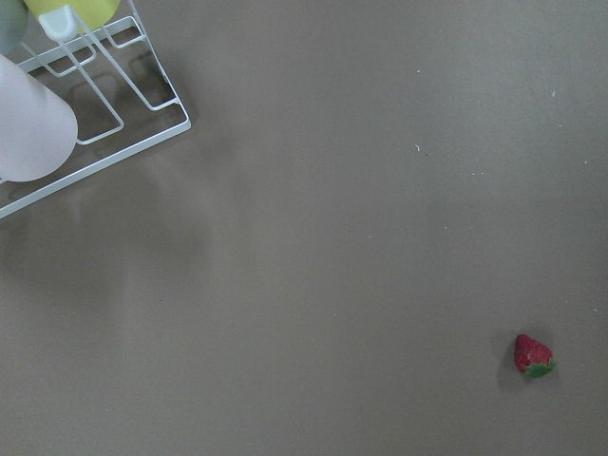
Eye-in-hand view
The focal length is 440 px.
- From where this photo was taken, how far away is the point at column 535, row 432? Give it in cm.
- approximately 38.8 cm
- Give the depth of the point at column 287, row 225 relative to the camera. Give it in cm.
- approximately 41.7 cm
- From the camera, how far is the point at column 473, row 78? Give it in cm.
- approximately 46.6 cm
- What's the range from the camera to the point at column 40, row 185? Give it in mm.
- approximately 408 mm
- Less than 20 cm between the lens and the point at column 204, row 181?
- no
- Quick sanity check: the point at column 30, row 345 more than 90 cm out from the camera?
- no
